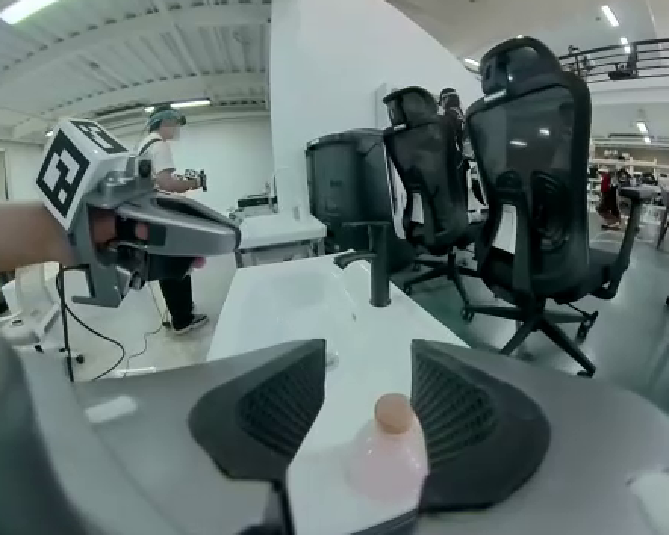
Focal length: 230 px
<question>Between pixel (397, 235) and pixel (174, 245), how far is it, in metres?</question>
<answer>It's about 1.570m.</answer>
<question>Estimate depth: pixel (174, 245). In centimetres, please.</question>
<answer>17.8cm from the camera.</answer>
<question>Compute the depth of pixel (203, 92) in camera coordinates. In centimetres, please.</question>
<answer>291.0cm from the camera.</answer>
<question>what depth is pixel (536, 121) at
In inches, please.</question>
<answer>Somewhere near 15.5in.</answer>
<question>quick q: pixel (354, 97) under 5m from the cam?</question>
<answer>yes</answer>
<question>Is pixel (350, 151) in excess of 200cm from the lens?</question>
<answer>no</answer>
